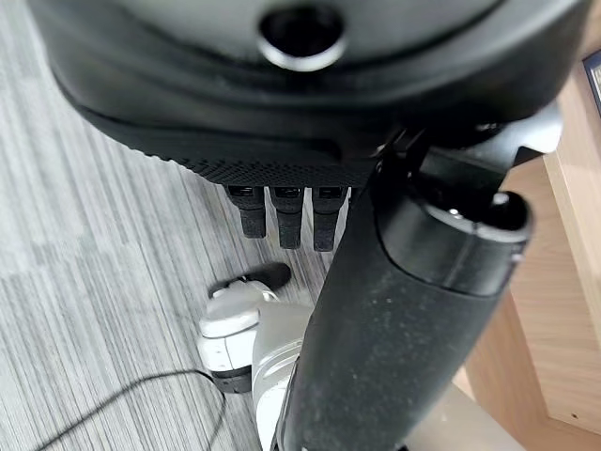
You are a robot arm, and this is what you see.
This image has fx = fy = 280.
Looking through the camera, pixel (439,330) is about 2.8 in away.
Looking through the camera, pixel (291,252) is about 27.9 in away.
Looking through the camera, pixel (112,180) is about 23.8 in away.
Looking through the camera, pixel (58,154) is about 22.8 in away.
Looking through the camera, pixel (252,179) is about 3.9 in away.
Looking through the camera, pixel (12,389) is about 20.0 in away.
